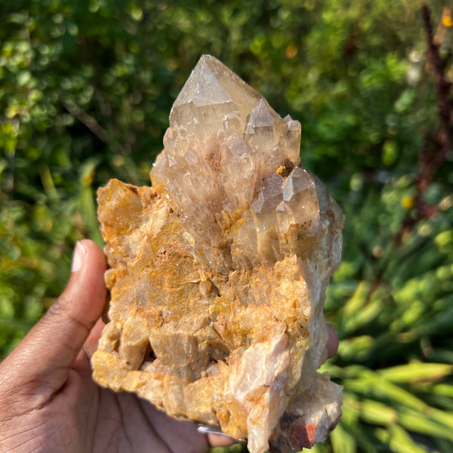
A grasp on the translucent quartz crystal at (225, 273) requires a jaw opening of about 3.6 in.
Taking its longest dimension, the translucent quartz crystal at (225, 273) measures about 6.3 in.
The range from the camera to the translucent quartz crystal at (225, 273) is 10.2 in.
